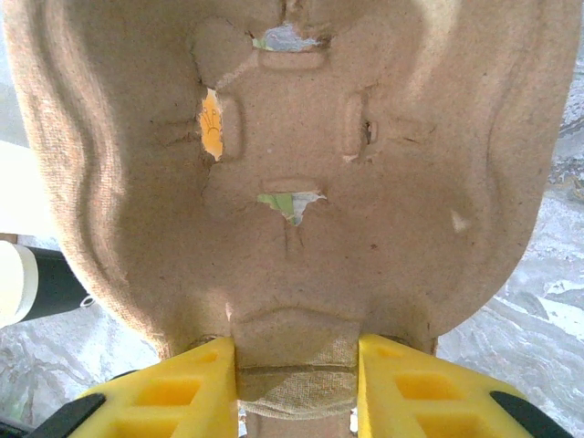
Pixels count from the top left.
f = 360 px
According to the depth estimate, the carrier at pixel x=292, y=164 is 107 millimeters from the camera.
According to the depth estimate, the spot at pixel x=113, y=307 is 79 millimeters from the camera.
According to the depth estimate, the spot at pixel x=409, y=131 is 95 millimeters from the camera.
